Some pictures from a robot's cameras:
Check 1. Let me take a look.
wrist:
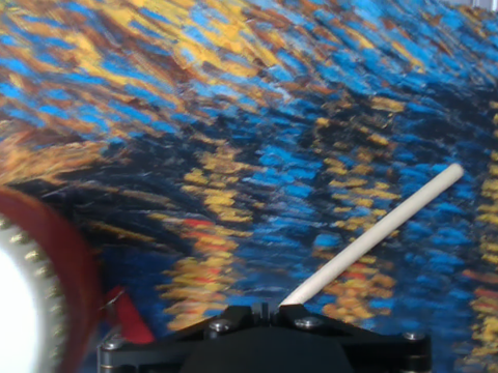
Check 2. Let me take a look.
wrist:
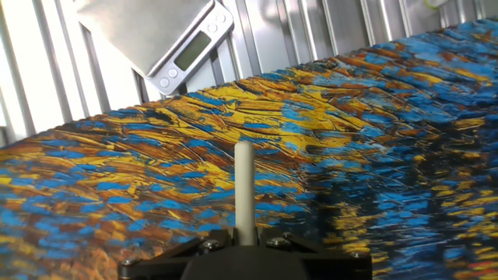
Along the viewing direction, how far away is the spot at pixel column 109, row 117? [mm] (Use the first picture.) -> 407 mm
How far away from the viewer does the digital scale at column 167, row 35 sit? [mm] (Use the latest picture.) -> 396 mm
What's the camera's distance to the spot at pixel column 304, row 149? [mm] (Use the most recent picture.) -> 344 mm
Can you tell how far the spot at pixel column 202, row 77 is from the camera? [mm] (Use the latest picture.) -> 406 mm
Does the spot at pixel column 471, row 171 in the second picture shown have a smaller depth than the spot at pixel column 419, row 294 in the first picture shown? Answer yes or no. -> yes
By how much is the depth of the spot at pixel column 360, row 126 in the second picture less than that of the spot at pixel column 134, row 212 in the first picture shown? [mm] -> 64 mm
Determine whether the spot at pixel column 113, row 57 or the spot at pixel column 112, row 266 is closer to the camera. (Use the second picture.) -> the spot at pixel column 112, row 266
